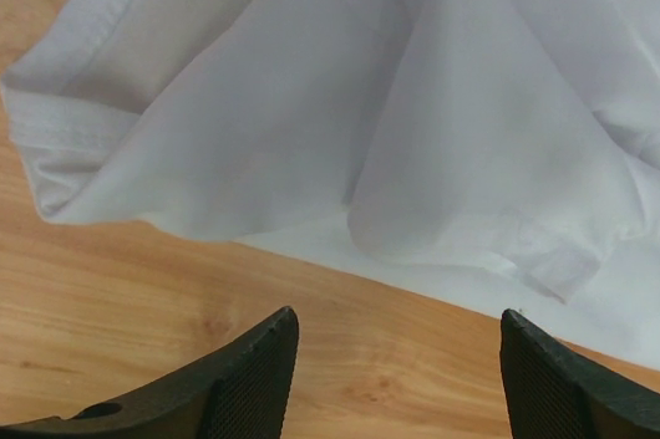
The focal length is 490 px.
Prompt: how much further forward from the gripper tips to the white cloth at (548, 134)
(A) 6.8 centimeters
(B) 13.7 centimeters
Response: (A)

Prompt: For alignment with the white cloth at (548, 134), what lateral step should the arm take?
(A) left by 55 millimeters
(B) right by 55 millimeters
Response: (B)

